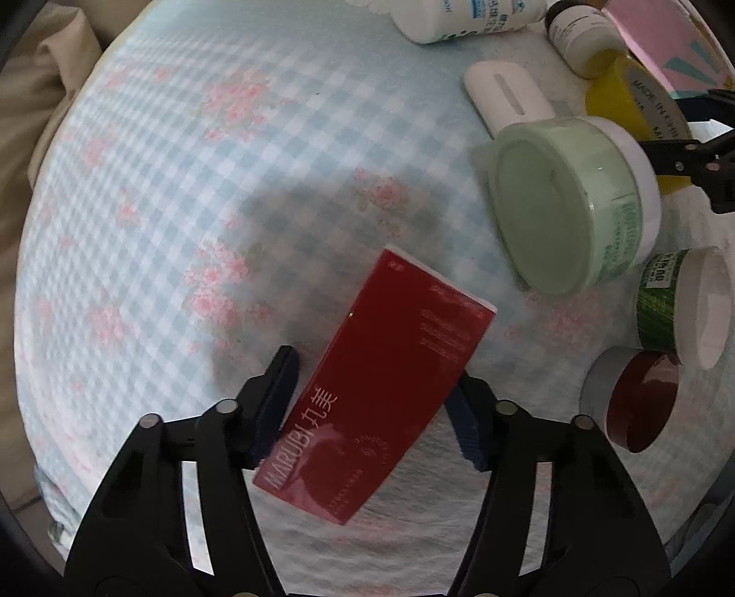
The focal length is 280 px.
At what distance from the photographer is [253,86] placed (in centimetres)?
13.1

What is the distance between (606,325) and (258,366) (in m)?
0.191

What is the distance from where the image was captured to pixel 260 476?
0.093 meters

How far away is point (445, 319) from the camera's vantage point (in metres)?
0.090

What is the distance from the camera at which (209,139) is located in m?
0.134

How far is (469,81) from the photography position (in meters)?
0.116

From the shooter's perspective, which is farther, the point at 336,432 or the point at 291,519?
the point at 291,519

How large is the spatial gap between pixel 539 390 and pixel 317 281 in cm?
12.6

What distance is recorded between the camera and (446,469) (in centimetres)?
12.1

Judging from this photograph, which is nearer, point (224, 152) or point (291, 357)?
point (291, 357)

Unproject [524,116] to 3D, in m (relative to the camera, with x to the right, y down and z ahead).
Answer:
(0.080, -0.086, 0.108)

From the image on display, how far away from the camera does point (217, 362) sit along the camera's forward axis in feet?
0.436

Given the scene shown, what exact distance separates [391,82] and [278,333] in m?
0.144

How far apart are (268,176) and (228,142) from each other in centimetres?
3.9

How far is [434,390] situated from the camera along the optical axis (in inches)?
3.60

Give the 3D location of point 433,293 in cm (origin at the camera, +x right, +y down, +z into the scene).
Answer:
(2.1, 0.2, 9.0)

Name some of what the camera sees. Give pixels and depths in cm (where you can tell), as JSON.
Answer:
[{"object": "red MARUBI box", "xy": [381, 391], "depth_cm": 9.2}, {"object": "bedspread", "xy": [184, 184], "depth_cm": 13.5}, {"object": "red lid", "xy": [643, 404]}]
